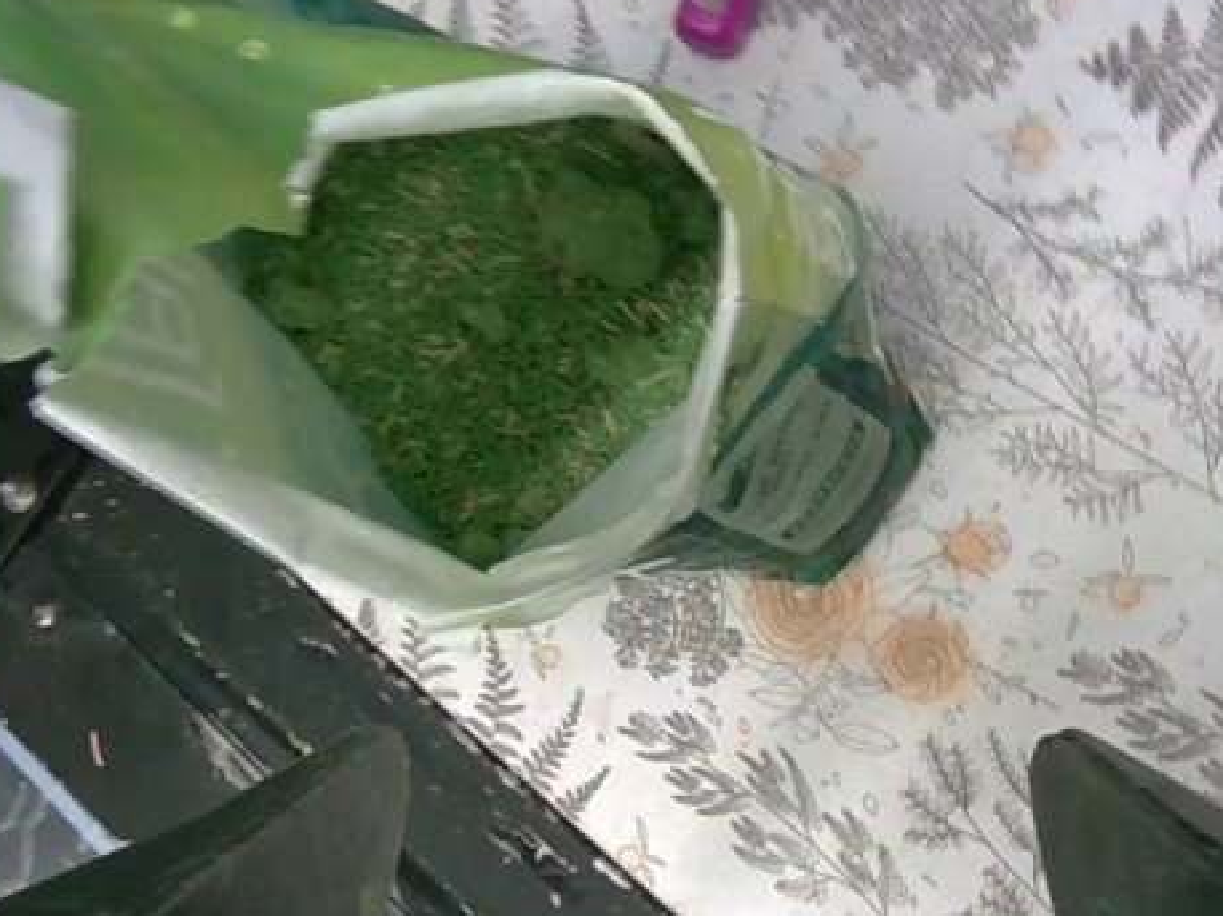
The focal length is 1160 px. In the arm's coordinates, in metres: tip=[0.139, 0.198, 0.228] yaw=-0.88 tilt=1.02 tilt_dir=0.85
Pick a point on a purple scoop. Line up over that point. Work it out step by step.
Purple scoop: at (716, 9)
Spot straight below the gripper: (907, 757)
Error right in the picture ≈ -0.054 m
Error up in the picture ≈ 0.247 m
Picture right, in the arm's axes = (cos(yaw), sin(yaw)) = (cos(-0.88), sin(-0.88)) = (0.637, -0.771)
Picture up, in the arm's axes = (-sin(yaw), cos(yaw)) = (0.771, 0.637)
Move = error right × picture right + error up × picture up = -0.054 × (0.637, -0.771) + 0.247 × (0.771, 0.637) = (0.156, 0.199) m
Goal = tip + move = (0.139, 0.198) + (0.156, 0.199) = (0.295, 0.397) m
Length of the move = √(0.156² + 0.199²) = 0.253 m
Lined up before the move (within 0.02 m)? 0.253 ≥ 0.02, so no
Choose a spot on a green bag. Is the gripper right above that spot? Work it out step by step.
Green bag: at (17, 156)
Spot straight below the gripper: (907, 757)
Error right in the picture ≈ -0.071 m
Error up in the picture ≈ 0.069 m
Picture right, in the arm's axes = (cos(yaw), sin(yaw)) = (cos(-0.88), sin(-0.88)) = (0.637, -0.771)
Picture up, in the arm's axes = (-sin(yaw), cos(yaw)) = (0.771, 0.637)
Move = error right × picture right + error up × picture up = -0.071 × (0.637, -0.771) + 0.069 × (0.771, 0.637) = (0.008, 0.099) m
Goal = tip + move = (0.139, 0.198) + (0.008, 0.099) = (0.147, 0.297) m
Length of the move = √(0.008² + 0.099²) = 0.099 m
Lined up (within 0.02 m)? 0.099 ≥ 0.02, so no
